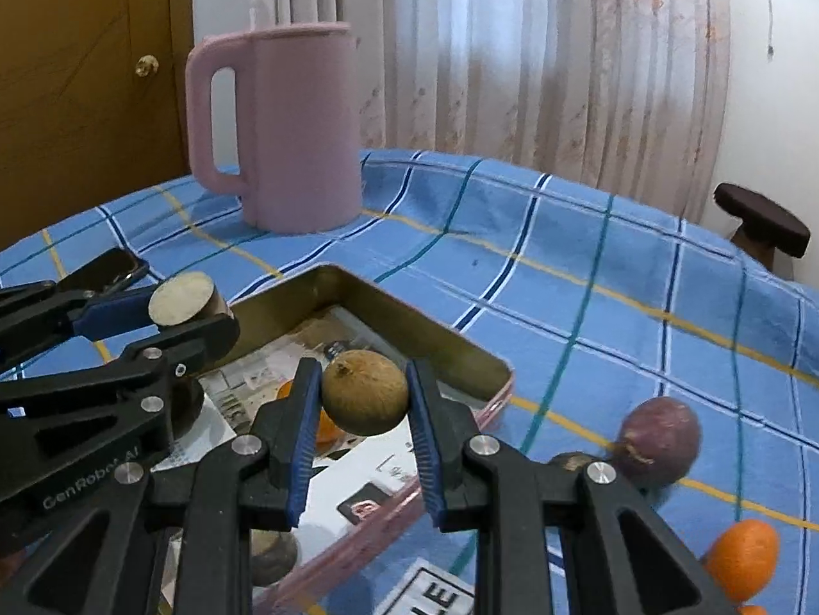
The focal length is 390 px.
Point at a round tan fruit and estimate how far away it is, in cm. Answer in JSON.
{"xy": [366, 392], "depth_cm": 10.3}
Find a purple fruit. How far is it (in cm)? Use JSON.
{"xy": [661, 442], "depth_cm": 13.4}
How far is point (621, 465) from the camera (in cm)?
15.0
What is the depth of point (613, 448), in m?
0.172
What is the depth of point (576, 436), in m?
0.184
